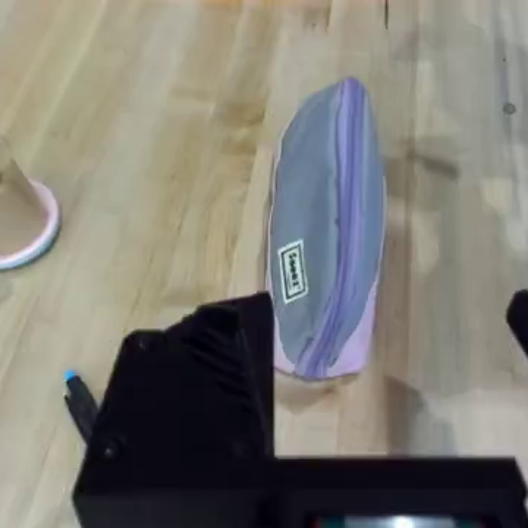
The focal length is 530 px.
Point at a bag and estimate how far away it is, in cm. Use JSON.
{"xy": [327, 178], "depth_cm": 33.8}
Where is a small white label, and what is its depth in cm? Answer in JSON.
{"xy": [292, 251], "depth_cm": 34.9}
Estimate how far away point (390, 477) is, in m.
0.090
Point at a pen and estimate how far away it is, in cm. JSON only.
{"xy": [79, 401], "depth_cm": 35.0}
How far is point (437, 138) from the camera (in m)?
0.479
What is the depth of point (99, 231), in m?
0.421
